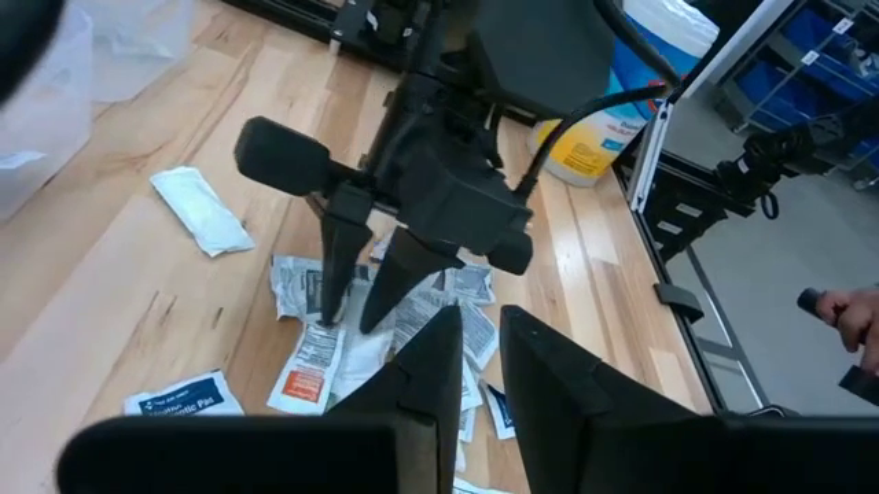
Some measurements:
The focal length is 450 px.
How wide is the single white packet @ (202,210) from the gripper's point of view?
about 32 mm

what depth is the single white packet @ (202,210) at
about 313 mm

